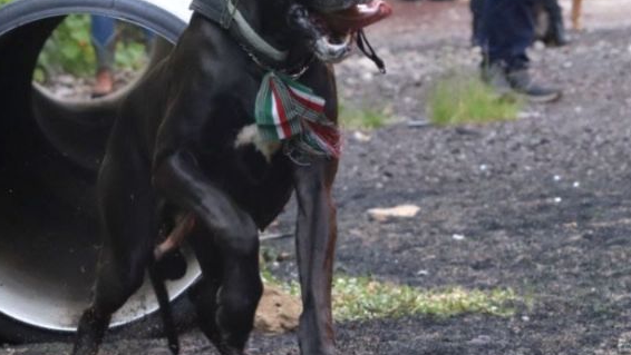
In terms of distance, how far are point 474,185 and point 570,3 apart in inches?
346

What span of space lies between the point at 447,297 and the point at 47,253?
4.86 ft

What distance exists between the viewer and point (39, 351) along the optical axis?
239 inches

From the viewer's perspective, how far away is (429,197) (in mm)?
8650

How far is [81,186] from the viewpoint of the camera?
7.19m

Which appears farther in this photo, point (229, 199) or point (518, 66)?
point (518, 66)

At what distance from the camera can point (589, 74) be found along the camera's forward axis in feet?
41.3

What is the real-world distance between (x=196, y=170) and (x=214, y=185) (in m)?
0.06

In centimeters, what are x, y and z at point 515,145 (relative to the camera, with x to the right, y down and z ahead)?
(105, -17, 988)

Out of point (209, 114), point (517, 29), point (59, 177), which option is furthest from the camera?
point (517, 29)

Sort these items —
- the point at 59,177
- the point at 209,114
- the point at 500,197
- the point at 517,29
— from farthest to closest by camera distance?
the point at 517,29 > the point at 500,197 > the point at 59,177 > the point at 209,114

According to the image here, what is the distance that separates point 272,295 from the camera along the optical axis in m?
6.66

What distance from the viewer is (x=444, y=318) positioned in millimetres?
6177

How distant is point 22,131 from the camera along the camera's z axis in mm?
7308

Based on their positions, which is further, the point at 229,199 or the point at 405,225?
the point at 405,225

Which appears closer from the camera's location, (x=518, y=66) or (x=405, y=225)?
(x=405, y=225)

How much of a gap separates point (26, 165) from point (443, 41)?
7895 mm

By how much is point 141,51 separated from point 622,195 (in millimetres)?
4986

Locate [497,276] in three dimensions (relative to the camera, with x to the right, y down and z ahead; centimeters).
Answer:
(66, 36, 685)

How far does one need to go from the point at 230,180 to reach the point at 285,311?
1.59 m

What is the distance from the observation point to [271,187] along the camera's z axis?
16.6 ft

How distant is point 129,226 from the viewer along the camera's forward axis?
5391 mm

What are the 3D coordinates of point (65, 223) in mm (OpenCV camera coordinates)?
(-929, 170, 6992)
